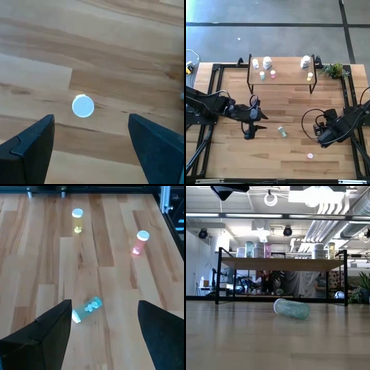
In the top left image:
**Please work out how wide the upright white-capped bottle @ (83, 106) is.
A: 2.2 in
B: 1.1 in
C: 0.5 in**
B

